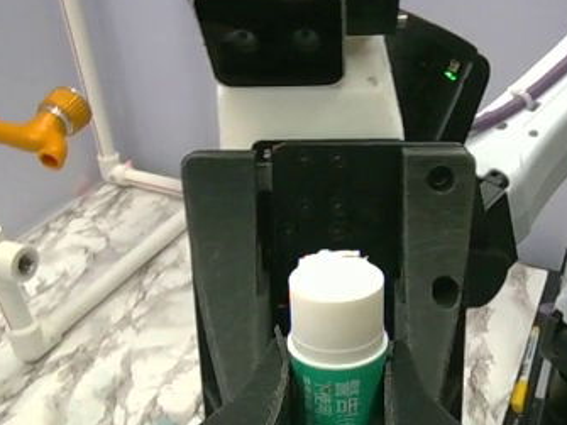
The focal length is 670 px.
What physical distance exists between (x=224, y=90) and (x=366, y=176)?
0.054 metres

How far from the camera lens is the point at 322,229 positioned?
20.9 cm

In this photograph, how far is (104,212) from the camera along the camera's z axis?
41.28 inches

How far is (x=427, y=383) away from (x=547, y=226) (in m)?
0.798

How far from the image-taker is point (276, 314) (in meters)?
0.212

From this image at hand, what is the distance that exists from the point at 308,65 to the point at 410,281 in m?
0.074

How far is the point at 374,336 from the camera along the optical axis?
4.77 inches

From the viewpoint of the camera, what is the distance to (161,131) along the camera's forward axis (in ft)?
3.764

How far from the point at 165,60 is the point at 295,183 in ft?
2.962

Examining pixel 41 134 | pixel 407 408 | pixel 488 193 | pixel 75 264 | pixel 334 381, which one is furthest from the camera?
pixel 75 264

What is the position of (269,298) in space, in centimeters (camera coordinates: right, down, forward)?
(-0.4, 2.7, 21.1)

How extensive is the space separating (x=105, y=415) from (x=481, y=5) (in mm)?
630

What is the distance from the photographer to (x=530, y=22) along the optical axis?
0.773 metres

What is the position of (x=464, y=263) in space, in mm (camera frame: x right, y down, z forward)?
(52, 15, 187)

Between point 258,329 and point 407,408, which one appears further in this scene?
point 258,329

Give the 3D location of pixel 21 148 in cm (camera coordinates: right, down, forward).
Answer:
(-21.6, -5.2, 59.2)

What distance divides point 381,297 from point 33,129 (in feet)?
1.710

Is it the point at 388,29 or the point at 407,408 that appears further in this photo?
the point at 388,29

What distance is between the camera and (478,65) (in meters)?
0.285

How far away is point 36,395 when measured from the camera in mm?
734

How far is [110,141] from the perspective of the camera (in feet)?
3.571

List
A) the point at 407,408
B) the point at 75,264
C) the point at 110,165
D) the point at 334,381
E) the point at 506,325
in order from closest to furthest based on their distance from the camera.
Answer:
1. the point at 407,408
2. the point at 334,381
3. the point at 506,325
4. the point at 75,264
5. the point at 110,165

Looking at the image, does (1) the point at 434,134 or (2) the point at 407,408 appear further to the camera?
(1) the point at 434,134
